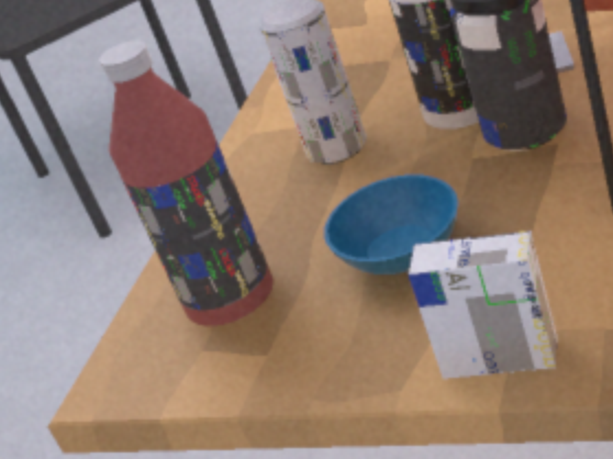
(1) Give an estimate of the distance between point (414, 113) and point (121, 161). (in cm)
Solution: 31.0
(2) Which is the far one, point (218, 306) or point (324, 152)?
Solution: point (324, 152)
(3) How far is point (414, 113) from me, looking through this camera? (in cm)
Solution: 97.7
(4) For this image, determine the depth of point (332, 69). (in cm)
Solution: 90.4
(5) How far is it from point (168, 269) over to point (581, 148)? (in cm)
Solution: 32.0
